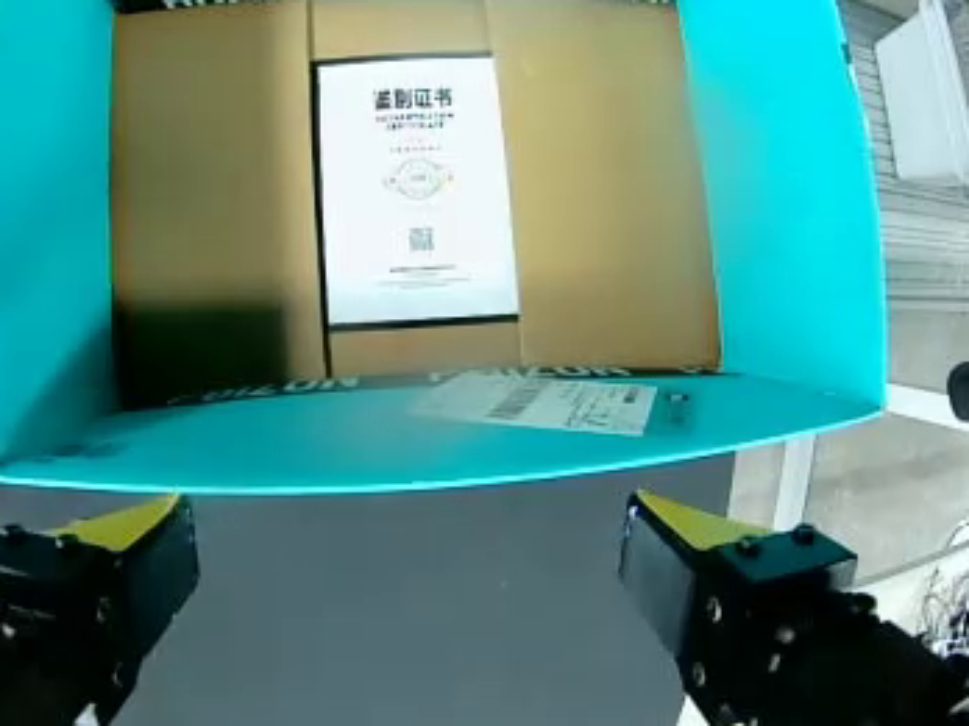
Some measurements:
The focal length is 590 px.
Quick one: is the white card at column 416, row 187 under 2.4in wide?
Nope
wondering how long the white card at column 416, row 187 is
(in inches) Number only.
6.5
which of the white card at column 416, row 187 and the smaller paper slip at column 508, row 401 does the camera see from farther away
white card
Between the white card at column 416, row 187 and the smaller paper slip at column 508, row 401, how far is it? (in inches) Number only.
5.8
